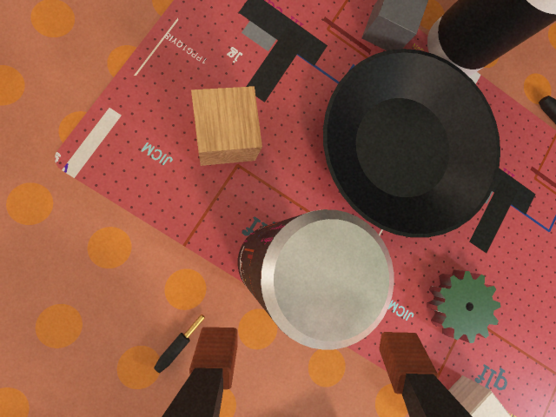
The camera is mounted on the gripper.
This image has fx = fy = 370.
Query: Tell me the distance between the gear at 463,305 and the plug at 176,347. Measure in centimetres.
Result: I get 20.9 cm.
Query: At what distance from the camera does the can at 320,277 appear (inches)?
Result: 5.4 in, roughly.
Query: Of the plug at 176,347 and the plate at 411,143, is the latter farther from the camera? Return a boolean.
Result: True
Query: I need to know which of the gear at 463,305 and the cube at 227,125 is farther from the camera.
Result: Looks like the gear.
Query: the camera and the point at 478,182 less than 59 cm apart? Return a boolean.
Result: True
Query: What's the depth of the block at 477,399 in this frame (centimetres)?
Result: The camera is 25.7 cm from the block at 477,399.
